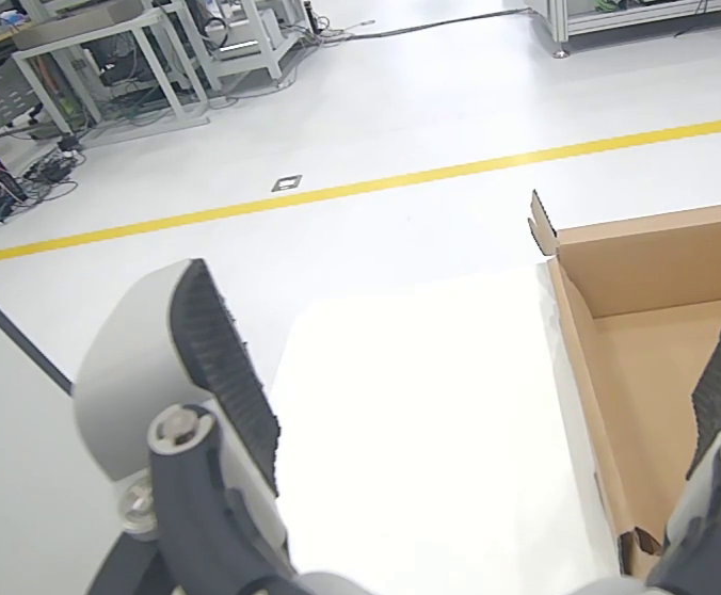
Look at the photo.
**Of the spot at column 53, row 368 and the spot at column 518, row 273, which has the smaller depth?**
the spot at column 518, row 273

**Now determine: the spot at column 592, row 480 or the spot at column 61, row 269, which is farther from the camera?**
the spot at column 61, row 269

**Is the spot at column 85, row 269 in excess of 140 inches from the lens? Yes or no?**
no

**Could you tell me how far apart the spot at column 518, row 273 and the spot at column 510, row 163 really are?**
66.2 inches

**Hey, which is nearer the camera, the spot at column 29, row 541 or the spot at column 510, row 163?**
the spot at column 29, row 541

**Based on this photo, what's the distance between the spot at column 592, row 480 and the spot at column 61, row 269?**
98.7 inches

